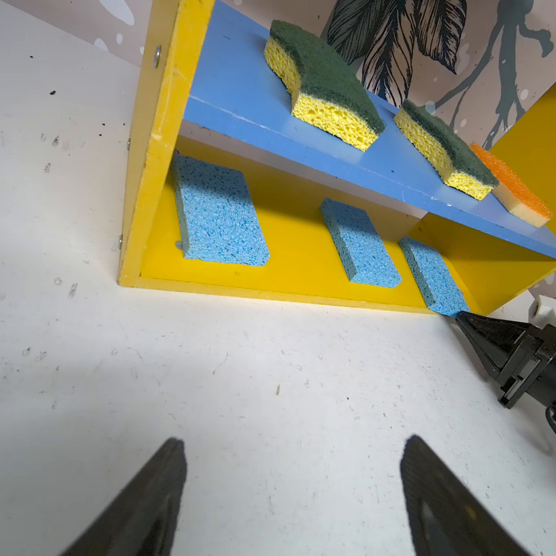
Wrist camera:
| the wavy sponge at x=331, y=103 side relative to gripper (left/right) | right |
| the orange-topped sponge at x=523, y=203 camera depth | 13.9 inches |
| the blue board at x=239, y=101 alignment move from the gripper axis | 1.0 inches to the left; 3.5 inches up |
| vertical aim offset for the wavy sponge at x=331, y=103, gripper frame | 3.5 inches up |
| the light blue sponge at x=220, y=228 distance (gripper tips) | 8.4 inches |
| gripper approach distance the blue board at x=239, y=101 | 5.1 inches |
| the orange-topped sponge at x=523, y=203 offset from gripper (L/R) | 10.4 inches to the right |
